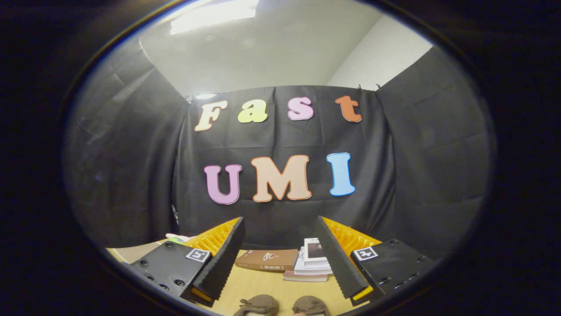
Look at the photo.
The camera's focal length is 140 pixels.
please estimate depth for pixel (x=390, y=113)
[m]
Approx. 0.845 m
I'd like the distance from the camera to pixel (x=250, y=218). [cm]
Approx. 86.1 cm
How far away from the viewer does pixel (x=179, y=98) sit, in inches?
Approx. 38.3 in
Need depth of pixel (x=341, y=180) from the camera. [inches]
Approx. 33.9 in
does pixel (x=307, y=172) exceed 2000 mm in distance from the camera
No
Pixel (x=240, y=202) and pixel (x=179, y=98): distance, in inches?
Approx. 49.1 in
